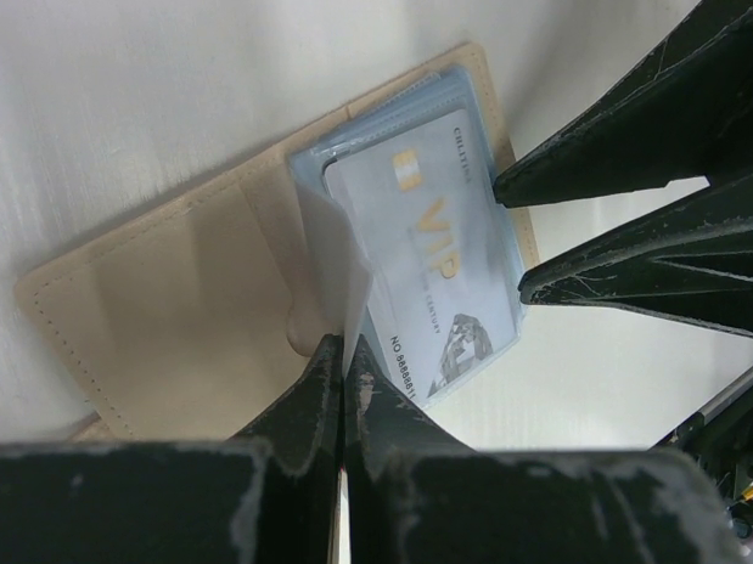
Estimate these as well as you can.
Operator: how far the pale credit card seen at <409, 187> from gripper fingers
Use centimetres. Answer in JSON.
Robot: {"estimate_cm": 5.2}
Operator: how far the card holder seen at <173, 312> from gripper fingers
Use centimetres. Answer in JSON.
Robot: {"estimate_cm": 4.8}
